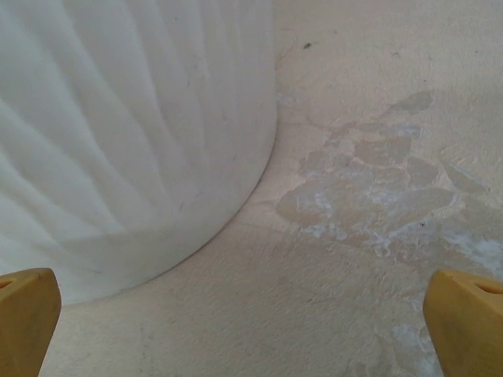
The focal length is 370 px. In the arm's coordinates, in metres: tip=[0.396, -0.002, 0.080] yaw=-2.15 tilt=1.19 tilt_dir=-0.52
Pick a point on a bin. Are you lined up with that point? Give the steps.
Bin: at (102, 101)
Where the gripper would land if lowered straight down: (269, 351)
Gap right in the picture: about -0.029 m
Gap up in the picture: about 0.036 m
Picture right, in the arm's axes = (cos(yaw), sin(yaw)) = (cos(-2.15), sin(-2.15)) = (-0.547, -0.837)
Picture up, in the arm's axes = (-sin(yaw), cos(yaw)) = (0.837, -0.547)
Move = gap right * picture right + gap up * picture up = -0.029 * (-0.547, -0.837) + 0.036 * (0.837, -0.547) = (0.046, 0.005) m
Goal = tip + move = (0.396, -0.002) + (0.046, 0.005) = (0.442, 0.003) m
Distance to move = sqrt(0.046^2 + 0.005^2) = 0.046 m
Lined up (within 0.02 m)? 0.046 >= 0.02, so no
